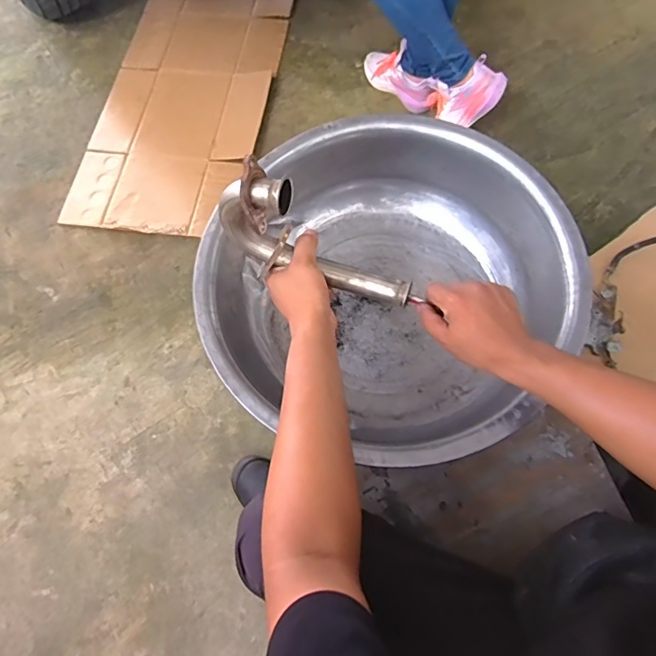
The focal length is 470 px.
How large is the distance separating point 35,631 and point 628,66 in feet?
6.868

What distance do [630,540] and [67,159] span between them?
155.1 centimetres

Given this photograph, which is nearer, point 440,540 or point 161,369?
point 440,540

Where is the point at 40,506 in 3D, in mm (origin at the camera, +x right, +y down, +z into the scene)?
(-627, 389, 1016)

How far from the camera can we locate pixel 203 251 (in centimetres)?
63.8

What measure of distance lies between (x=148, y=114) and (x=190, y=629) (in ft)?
4.440

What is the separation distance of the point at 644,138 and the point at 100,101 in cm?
159.5

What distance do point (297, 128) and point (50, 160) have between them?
28.67 inches

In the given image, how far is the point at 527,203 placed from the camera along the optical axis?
672 mm

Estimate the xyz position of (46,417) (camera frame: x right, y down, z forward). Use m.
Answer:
(-0.654, 0.209, 1.085)

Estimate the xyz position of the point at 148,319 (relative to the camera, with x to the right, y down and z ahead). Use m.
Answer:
(-0.449, -0.021, 1.167)

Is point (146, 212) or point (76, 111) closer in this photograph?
point (146, 212)

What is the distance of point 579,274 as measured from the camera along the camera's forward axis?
0.600m

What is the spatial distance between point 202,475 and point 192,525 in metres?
0.101

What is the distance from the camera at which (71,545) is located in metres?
0.987

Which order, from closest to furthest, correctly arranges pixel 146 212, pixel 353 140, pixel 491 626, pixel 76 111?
pixel 491 626 < pixel 353 140 < pixel 146 212 < pixel 76 111

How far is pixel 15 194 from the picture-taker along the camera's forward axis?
1.318 meters

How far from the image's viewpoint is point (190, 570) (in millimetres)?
961

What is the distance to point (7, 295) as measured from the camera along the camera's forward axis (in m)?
1.215

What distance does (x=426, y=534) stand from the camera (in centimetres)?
63.4

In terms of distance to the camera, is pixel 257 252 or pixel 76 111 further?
pixel 76 111

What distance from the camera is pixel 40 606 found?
95.0 centimetres

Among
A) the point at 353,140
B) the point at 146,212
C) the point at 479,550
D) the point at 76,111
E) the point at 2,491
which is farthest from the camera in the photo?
the point at 76,111
